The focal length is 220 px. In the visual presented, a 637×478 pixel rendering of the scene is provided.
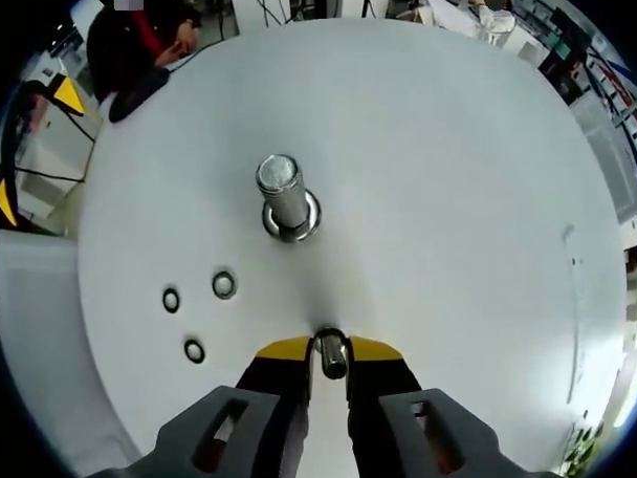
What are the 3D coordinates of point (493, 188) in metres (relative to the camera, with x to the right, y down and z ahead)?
(0.163, -0.048, 0.156)

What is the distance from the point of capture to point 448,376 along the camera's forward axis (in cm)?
12.1

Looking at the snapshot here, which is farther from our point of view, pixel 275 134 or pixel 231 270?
pixel 275 134

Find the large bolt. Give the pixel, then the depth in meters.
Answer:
(287, 200), 0.094 meters

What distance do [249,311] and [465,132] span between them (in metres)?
0.25

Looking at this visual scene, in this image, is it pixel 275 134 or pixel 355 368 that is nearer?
pixel 355 368

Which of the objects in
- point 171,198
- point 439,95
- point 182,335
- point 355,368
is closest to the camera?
point 355,368

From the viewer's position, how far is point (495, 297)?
0.441ft

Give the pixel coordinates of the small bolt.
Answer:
(332, 354)

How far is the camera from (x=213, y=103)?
0.18 metres

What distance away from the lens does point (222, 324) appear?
0.436 feet

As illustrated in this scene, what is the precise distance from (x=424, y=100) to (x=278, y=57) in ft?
0.57

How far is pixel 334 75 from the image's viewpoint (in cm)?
18.4

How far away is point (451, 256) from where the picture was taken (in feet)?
0.47

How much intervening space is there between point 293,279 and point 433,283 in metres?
0.10

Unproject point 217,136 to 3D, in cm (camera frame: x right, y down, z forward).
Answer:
(-8.9, -9.0, 16.7)

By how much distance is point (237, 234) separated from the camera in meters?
0.15

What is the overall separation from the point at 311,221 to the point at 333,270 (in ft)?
0.11

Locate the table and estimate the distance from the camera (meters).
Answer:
(448, 195), 0.153 meters

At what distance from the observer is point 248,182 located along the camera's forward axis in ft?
0.51
